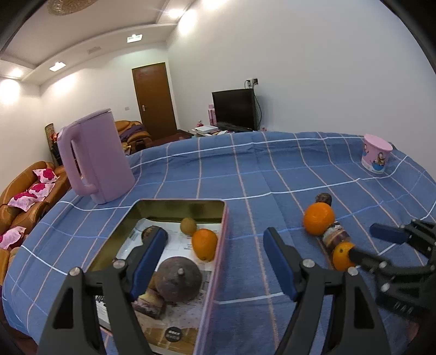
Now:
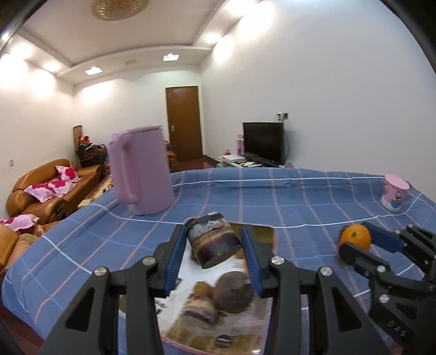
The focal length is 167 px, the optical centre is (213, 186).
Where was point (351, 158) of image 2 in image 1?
[327, 120]
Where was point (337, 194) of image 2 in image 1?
[309, 156]
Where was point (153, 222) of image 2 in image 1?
[112, 209]
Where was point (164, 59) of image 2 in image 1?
[128, 40]
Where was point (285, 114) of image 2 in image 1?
[255, 79]
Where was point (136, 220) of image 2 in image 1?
[98, 209]
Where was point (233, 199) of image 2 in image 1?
[192, 172]
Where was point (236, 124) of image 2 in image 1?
[206, 95]
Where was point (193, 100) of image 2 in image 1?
[161, 77]
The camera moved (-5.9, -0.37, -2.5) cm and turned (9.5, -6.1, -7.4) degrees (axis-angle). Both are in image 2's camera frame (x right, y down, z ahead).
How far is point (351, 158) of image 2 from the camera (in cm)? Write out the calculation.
In image 1: (327, 120)
Lens distortion: too large to triangulate
Depth ≈ 94.9 cm
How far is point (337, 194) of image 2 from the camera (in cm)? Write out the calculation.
In image 1: (309, 156)
Lens distortion: too large to triangulate
Depth ≈ 38.8 cm
